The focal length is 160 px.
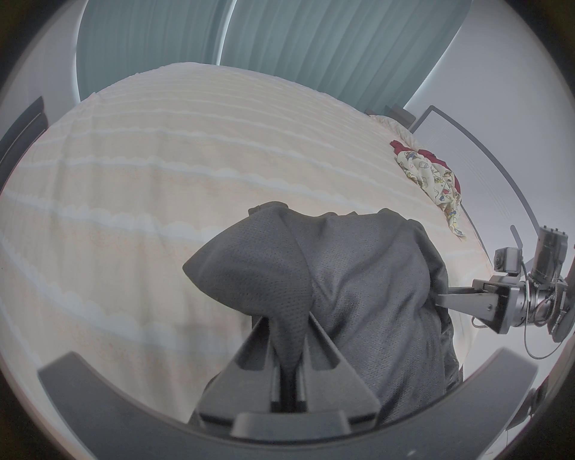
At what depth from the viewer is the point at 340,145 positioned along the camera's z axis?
31.1 centimetres

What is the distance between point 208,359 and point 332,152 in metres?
0.333

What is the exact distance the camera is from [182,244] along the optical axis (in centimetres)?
10.3

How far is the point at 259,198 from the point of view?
152mm

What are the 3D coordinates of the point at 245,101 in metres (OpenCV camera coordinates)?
(-0.097, -0.304, 0.296)

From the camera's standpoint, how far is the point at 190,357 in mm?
68

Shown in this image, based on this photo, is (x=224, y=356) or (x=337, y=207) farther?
(x=337, y=207)

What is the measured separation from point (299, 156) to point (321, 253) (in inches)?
6.57

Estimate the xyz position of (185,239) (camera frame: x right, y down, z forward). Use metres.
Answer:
(-0.077, 0.007, 0.106)

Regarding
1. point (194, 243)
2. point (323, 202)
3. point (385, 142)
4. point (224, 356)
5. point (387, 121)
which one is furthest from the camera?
point (387, 121)

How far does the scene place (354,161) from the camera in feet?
0.952

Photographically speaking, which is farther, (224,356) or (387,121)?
(387,121)

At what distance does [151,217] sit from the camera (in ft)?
0.337

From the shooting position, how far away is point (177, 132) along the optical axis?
0.543ft

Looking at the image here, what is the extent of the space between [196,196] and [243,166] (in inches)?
2.68

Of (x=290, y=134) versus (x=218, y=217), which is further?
(x=290, y=134)

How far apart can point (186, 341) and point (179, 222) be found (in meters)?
0.088

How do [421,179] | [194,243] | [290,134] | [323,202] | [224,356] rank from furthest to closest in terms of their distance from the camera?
[421,179], [290,134], [323,202], [194,243], [224,356]

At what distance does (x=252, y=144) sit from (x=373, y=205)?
20.3 centimetres

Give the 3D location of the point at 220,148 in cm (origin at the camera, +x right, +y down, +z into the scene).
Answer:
(-8.4, -10.2, 17.3)

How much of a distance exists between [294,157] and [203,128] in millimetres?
144

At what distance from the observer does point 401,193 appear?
0.307 metres

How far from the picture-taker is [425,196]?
0.388m
